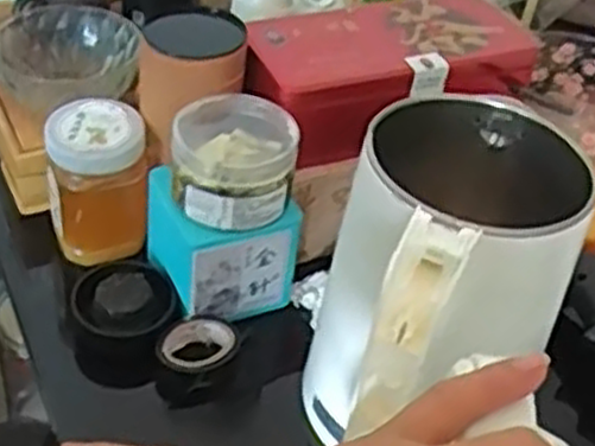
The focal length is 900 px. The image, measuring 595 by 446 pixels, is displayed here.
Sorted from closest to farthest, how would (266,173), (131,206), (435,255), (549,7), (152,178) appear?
(435,255)
(266,173)
(152,178)
(131,206)
(549,7)

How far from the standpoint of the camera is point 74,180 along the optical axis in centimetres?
62.4

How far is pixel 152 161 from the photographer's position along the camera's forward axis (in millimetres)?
652

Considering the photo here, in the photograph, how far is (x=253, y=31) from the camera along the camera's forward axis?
25.42 inches

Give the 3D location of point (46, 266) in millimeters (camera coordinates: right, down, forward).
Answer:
(-207, 36, 735)

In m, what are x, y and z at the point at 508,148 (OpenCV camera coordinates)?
(0.121, -0.043, 0.528)

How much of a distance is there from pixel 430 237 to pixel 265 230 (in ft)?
0.598

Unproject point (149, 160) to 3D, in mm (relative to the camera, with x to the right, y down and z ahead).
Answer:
(-108, -45, 647)

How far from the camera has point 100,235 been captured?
70.8 centimetres

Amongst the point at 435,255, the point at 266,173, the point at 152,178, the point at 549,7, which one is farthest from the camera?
the point at 549,7

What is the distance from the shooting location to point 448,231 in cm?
44.2

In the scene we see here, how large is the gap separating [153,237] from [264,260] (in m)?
0.104

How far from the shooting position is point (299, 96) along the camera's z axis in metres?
0.610

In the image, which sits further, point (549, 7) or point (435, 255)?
point (549, 7)

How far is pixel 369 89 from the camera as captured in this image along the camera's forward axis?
2.072 feet

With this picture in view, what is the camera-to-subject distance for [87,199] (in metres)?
0.689

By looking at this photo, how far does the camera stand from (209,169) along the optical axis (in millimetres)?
576

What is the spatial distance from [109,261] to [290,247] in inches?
5.39

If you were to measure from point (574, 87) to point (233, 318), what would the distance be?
41.5 cm

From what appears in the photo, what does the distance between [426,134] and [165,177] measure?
20.1cm

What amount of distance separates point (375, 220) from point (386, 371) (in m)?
0.105

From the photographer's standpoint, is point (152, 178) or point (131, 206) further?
point (131, 206)
